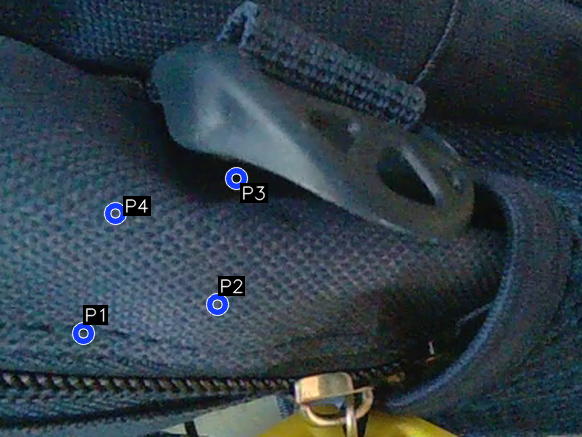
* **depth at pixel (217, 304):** 70 millimeters
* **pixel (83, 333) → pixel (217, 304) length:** 16 millimeters
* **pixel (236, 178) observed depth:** 74 millimeters
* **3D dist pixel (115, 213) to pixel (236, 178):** 15 millimeters
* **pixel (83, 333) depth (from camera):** 70 millimeters
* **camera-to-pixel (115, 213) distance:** 68 millimeters
